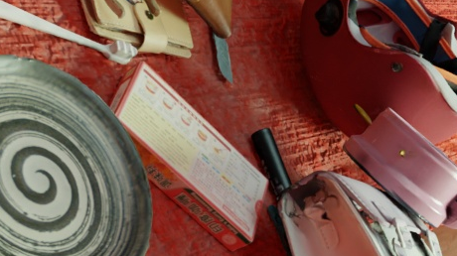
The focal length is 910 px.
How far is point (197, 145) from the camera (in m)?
0.729
